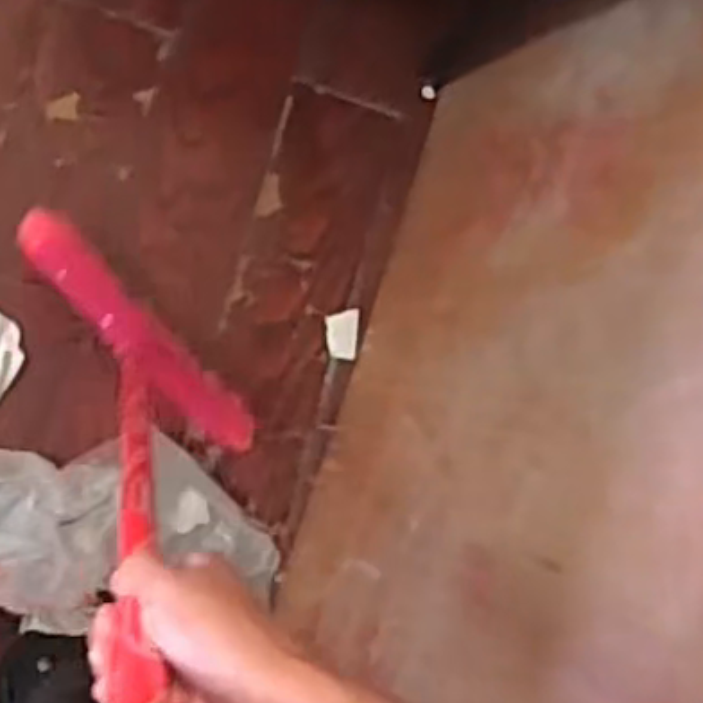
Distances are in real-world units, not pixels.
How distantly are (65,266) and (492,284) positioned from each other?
43.5 cm

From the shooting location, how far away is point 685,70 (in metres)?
1.031

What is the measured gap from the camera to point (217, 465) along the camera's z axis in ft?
4.333

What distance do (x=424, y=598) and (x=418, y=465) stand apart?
0.131m

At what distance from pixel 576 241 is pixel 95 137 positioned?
1.870 ft

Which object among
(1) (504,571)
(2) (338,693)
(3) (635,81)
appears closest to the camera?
(2) (338,693)

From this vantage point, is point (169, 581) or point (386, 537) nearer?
point (169, 581)

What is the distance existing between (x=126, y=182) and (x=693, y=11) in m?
0.630

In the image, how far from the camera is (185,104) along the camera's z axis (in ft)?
4.460

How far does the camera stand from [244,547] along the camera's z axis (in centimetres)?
131.8

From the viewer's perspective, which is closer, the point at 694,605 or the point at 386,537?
the point at 694,605

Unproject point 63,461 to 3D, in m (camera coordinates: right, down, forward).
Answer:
(-0.329, 0.126, 1.281)

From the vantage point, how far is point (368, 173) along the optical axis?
1455 mm

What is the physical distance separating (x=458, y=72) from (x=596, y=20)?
0.248m

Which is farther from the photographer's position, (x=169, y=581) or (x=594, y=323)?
(x=594, y=323)

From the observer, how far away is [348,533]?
4.146 ft

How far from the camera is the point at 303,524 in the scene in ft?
4.554

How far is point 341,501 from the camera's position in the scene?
130.3 cm

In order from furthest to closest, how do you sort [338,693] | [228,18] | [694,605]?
[228,18] → [694,605] → [338,693]

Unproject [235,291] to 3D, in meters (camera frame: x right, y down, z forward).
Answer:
(-0.139, -0.072, 1.355)

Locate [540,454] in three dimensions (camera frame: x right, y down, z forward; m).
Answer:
(0.154, 0.086, 1.000)

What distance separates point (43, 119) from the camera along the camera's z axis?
4.272 feet

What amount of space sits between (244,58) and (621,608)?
2.846ft
